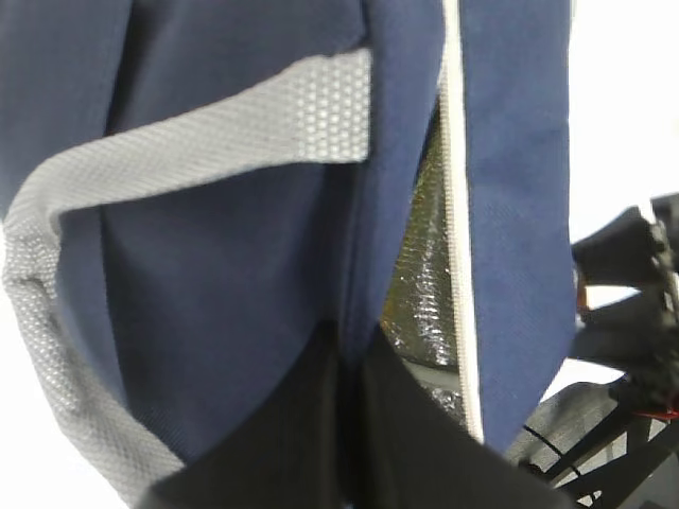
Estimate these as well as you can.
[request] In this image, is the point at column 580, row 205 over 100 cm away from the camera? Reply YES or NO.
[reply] NO.
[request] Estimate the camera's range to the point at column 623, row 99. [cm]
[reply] 41.3 cm.
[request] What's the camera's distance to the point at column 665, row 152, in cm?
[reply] 44.3 cm.
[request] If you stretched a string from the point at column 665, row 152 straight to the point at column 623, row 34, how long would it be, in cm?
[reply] 10.9 cm.
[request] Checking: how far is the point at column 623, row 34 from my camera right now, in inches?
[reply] 15.8 in.
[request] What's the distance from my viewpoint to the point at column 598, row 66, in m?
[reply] 0.395 m.
